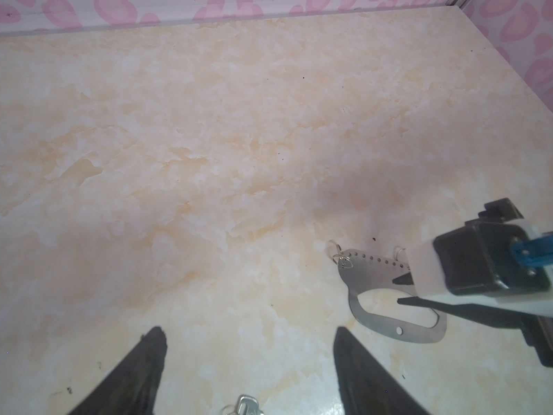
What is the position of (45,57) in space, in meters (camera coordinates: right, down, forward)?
(-0.313, -0.191, 0.276)

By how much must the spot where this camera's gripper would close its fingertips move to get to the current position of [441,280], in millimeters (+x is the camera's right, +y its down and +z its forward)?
(100, -14, 44)

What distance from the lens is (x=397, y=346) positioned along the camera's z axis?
277 millimetres

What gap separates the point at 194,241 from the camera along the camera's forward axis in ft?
0.820

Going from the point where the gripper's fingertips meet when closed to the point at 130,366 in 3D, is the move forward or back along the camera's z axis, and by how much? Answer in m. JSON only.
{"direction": "back", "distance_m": 0.026}

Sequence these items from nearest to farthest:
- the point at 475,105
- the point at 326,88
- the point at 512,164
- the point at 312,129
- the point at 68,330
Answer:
the point at 68,330
the point at 312,129
the point at 326,88
the point at 512,164
the point at 475,105

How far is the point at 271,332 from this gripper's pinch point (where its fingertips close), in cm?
16.5

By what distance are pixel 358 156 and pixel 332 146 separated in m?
0.041

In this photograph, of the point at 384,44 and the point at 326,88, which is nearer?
the point at 326,88

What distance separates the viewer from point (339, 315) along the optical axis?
27.0cm

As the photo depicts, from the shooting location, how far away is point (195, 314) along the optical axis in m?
0.226

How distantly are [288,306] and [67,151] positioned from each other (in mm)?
304

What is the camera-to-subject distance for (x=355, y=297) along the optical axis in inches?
11.10

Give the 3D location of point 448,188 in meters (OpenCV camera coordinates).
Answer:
(0.256, -0.027, 0.389)

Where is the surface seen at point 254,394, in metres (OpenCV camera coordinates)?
(-0.022, 0.165, 0.218)

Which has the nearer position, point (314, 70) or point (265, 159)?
point (265, 159)

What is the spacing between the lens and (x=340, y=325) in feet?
0.871

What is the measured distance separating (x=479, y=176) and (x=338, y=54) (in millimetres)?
299

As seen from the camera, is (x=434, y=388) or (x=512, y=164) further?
(x=512, y=164)

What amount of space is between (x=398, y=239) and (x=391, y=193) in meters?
0.063

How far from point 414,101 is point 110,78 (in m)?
0.493

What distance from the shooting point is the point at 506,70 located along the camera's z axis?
0.564m

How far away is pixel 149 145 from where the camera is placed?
27.4 cm

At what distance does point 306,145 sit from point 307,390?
0.274 metres

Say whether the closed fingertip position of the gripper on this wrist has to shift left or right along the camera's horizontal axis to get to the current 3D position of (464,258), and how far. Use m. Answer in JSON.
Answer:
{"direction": "right", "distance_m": 0.108}

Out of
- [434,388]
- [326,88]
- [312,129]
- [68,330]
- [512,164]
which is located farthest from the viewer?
[512,164]

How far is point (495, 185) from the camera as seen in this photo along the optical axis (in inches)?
16.49
